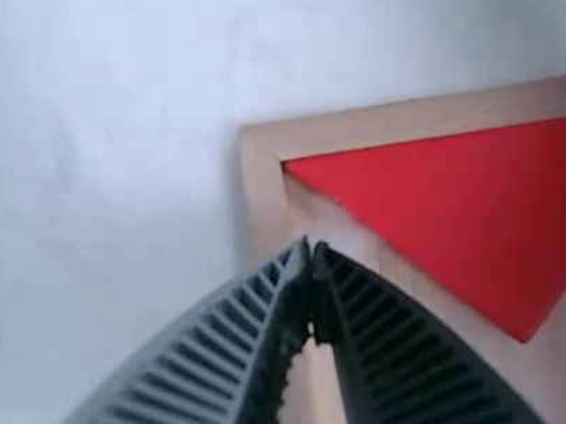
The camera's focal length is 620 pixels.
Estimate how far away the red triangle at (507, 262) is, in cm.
14.1
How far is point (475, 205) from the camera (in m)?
0.146
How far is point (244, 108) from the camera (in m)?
0.158
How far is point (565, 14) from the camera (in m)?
0.158
